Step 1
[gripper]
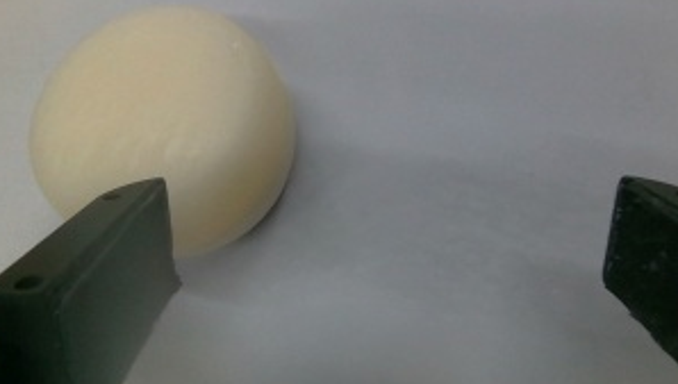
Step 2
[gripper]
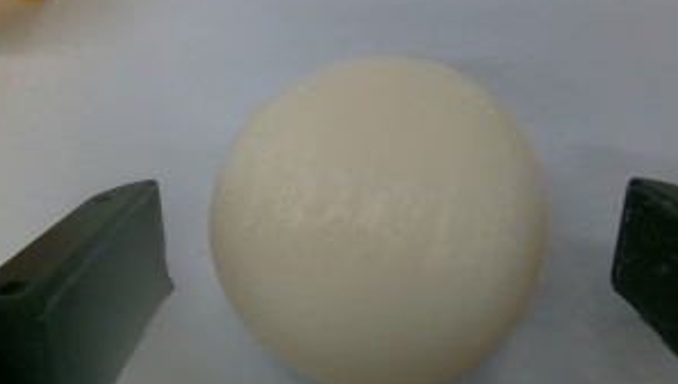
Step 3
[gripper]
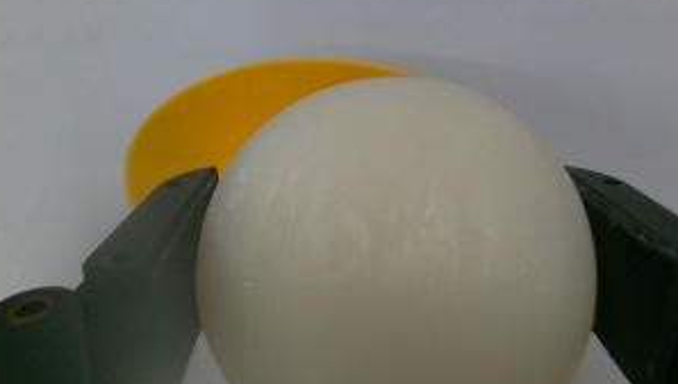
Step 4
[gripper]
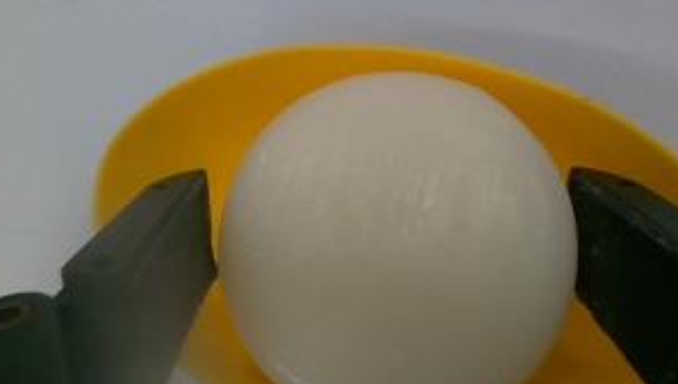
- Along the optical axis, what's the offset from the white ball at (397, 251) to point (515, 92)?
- I'd say 3.4 centimeters.
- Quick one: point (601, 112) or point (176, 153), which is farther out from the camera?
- Point (176, 153) is further.
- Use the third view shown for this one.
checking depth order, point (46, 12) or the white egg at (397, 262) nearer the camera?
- Looks like the white egg at (397, 262).
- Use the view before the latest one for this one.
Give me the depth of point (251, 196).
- It's roughly 7.2 centimeters from the lens.
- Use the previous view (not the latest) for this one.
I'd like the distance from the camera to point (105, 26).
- About 24.0 centimeters from the camera.
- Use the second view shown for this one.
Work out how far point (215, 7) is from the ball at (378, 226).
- Straight line: 11.0 centimeters.
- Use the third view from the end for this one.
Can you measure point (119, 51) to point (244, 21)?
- Approximately 4.6 centimeters.
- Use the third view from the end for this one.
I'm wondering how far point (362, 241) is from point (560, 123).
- I get 6.8 centimeters.
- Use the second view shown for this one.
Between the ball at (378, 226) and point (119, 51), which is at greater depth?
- That's point (119, 51).
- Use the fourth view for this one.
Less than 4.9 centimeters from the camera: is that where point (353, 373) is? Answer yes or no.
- No.
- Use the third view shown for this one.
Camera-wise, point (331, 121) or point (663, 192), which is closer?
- Going with point (331, 121).
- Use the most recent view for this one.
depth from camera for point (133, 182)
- 11.0 centimeters, roughly.
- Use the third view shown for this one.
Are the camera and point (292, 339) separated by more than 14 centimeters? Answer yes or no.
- No.
